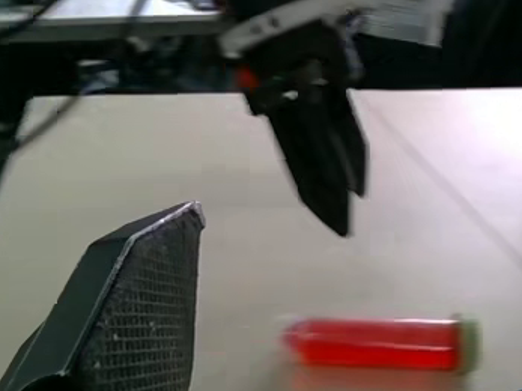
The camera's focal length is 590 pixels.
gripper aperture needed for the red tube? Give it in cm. approx. 2.5cm
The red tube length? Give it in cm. approx. 10.3cm
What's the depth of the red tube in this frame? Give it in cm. approx. 31.8cm
